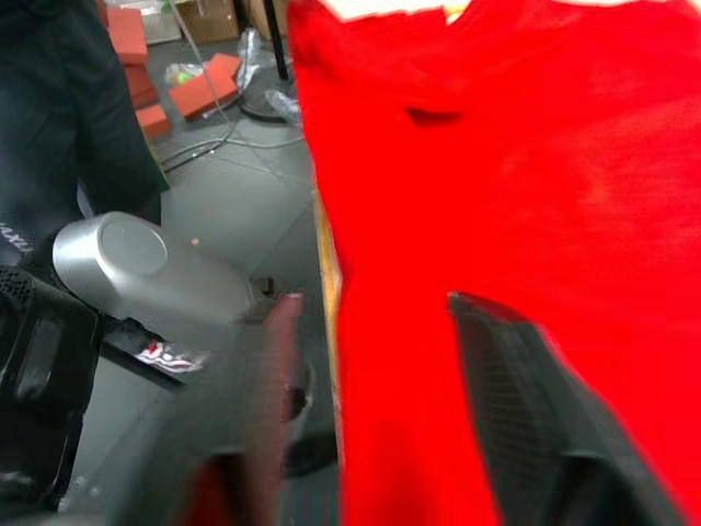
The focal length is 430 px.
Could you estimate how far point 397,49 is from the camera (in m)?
0.285

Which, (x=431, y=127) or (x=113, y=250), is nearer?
(x=431, y=127)

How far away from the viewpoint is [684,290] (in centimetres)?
16.4

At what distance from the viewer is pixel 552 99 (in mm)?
246

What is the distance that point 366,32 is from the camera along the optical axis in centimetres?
30.9

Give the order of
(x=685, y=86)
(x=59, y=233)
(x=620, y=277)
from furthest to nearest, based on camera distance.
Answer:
(x=59, y=233) > (x=685, y=86) > (x=620, y=277)

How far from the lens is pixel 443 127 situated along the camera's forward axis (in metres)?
0.224

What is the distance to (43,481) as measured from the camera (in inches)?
9.51

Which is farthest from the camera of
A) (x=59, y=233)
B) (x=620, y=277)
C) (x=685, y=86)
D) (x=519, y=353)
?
(x=59, y=233)

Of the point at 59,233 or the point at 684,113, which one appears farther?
the point at 59,233

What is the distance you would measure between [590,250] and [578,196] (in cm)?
3.2

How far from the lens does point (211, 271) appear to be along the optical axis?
40.7cm

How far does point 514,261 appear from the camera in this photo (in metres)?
0.167

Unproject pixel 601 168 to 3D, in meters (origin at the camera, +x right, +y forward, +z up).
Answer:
(0.124, 0.209, 0.045)

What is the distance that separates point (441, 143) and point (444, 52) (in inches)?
3.90

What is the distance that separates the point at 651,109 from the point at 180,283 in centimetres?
35.3

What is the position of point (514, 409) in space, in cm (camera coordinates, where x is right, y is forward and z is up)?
(2.6, 6.8, -2.4)

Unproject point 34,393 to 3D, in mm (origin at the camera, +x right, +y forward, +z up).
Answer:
(-174, 236, -74)

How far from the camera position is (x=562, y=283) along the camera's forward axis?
0.165 metres

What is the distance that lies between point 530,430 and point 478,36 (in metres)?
0.293

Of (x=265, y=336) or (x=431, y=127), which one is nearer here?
(x=265, y=336)

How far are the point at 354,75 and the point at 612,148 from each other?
0.143 metres

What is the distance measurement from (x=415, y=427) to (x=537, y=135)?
7.01 inches
